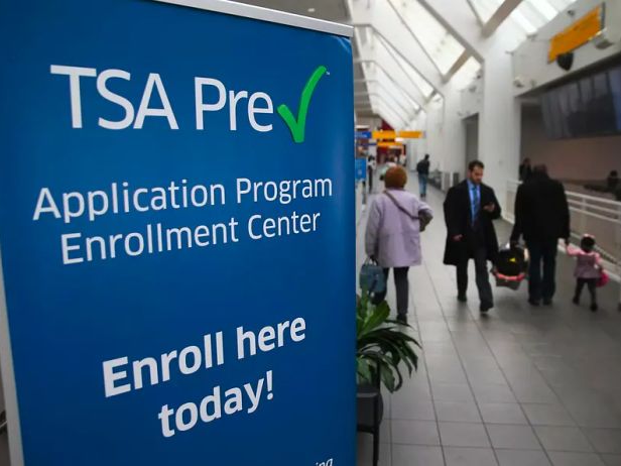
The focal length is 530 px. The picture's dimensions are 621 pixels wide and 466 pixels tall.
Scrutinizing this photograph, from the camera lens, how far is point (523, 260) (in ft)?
20.2

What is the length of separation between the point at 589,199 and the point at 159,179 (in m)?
9.47

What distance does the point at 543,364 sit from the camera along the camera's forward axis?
4521 millimetres

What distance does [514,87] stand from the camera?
14321 mm

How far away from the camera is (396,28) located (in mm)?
17797

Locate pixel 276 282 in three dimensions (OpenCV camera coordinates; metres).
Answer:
(-0.09, 0.13, 1.38)

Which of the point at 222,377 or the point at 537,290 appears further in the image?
the point at 537,290

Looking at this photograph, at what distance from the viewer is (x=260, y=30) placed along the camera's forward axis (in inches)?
50.2

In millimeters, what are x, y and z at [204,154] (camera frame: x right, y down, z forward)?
(-240, -177, 1205)

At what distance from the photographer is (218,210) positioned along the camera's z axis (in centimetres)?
124

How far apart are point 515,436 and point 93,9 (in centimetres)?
338

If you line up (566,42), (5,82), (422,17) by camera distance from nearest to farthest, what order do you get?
(5,82) → (566,42) → (422,17)

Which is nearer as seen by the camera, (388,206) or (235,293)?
(235,293)

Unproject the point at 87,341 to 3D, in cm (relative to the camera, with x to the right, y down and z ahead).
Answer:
(-46, 22, 110)

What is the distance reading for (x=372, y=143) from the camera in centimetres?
2007

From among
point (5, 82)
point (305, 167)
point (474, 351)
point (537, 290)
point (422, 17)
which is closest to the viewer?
point (5, 82)

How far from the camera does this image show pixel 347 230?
4.97 ft

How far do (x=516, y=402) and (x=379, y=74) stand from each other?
109 ft

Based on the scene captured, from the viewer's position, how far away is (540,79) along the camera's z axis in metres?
12.3

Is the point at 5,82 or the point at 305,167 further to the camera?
the point at 305,167

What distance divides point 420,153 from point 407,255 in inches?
1478

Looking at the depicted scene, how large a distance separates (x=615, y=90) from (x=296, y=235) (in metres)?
9.19

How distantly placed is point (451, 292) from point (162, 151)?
640 cm
